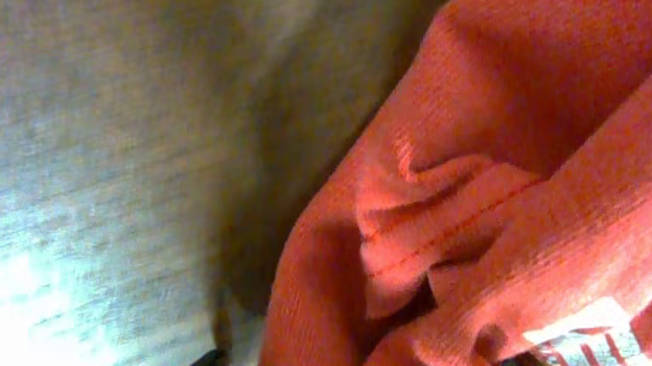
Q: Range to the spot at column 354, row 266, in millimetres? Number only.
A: 90
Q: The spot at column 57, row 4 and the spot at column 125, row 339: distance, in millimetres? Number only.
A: 62
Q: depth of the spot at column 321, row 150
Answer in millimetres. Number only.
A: 86
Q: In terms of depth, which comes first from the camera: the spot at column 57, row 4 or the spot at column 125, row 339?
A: spot at column 57, row 4
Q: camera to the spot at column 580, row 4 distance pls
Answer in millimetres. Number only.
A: 78
